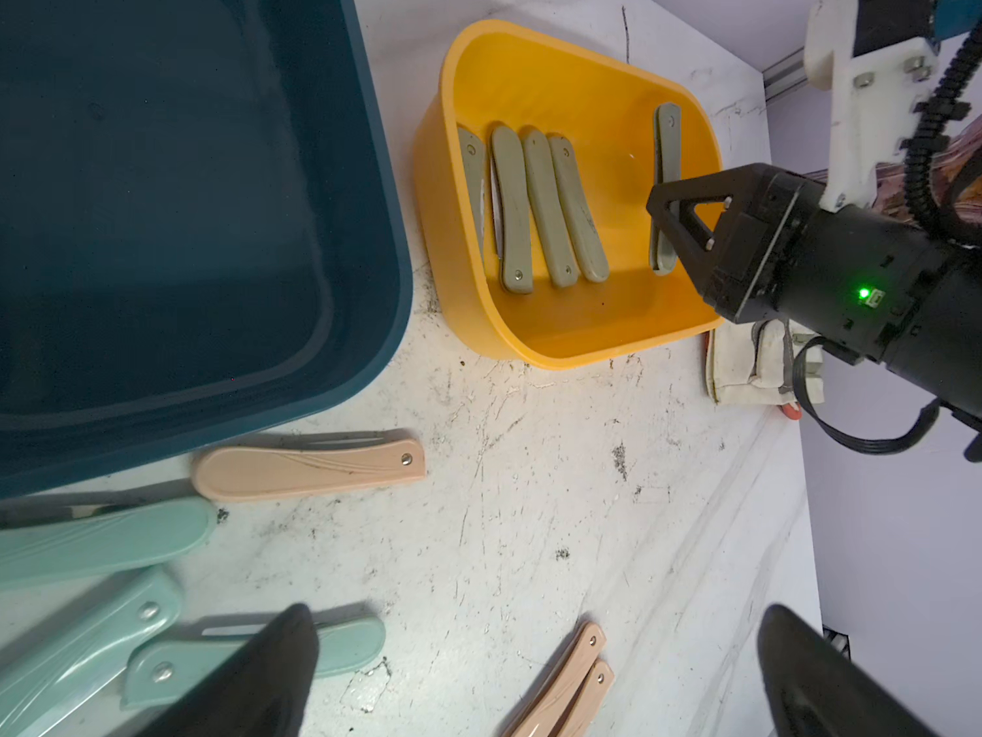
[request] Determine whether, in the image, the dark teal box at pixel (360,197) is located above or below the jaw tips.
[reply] In the image, the dark teal box at pixel (360,197) is above the jaw tips.
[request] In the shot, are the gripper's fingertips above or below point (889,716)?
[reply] The gripper's fingertips appear above point (889,716) in the shot.
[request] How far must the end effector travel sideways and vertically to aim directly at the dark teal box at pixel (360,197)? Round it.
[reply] Move the gripper 3 in left and 3 in up.
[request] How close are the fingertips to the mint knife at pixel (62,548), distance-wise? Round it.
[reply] About 7 in.
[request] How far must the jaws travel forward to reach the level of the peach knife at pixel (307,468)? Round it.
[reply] About 4 in, forward only.
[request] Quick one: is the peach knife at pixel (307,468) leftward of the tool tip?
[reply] yes
